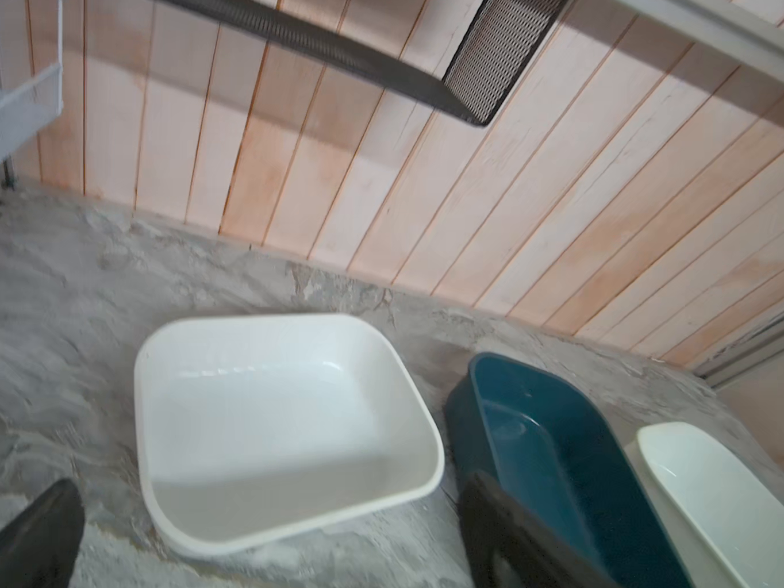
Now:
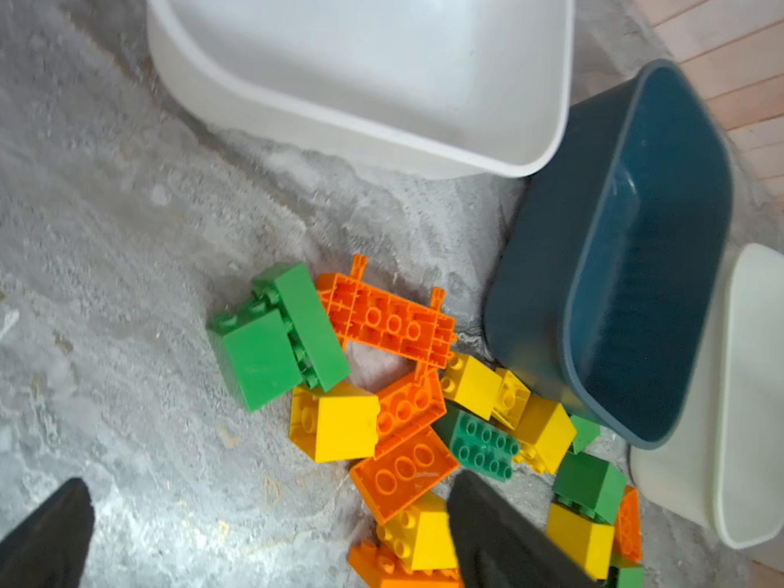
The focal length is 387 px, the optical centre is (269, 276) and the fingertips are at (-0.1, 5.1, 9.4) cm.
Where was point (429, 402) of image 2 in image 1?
out of view
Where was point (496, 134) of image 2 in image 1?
[405, 455]
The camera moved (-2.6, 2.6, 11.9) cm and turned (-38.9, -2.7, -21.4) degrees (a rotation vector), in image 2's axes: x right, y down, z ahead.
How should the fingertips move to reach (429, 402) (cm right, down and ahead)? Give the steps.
Match in image 1: out of view, so can't triangulate
Depth by eye ≈ 25.9 cm
Right of the camera ≈ 10.7 cm
Down from the camera ≈ 7.9 cm
Offset = (right, down, depth) − fingertips = (10.7, 7.9, 25.9) − (-0.1, 5.1, 9.4) = (10.8, 2.8, 16.5) cm
Between the fingers? no
